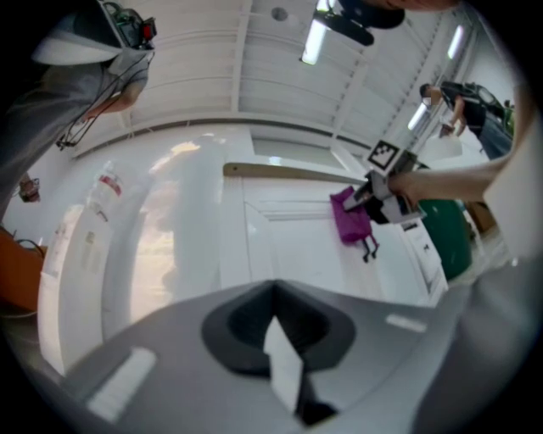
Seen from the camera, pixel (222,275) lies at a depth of 0.19 metres.
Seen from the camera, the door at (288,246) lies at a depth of 0.26 metres.
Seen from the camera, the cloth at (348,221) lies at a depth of 0.28 metres.
